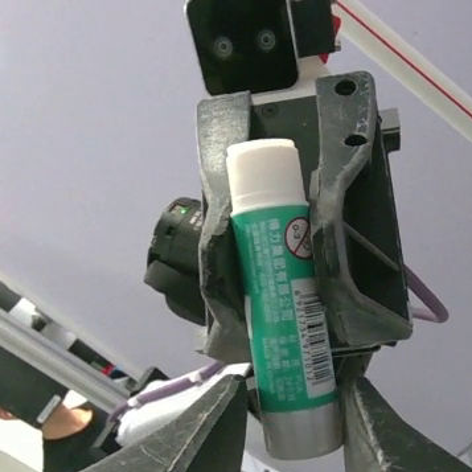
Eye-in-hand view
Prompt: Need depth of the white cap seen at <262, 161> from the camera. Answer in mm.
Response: It's about 134 millimetres away.

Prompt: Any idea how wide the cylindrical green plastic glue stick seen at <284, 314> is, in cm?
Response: I'd say 1.7 centimetres.

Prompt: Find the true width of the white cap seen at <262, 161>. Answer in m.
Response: Roughly 0.017 metres.

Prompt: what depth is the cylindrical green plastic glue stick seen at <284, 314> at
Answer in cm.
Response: About 12.7 centimetres from the camera.

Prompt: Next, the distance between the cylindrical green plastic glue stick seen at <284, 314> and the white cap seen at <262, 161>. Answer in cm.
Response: My estimate is 3.7 centimetres.

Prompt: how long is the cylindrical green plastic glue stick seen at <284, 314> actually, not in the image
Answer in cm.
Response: 7.5 centimetres end to end.

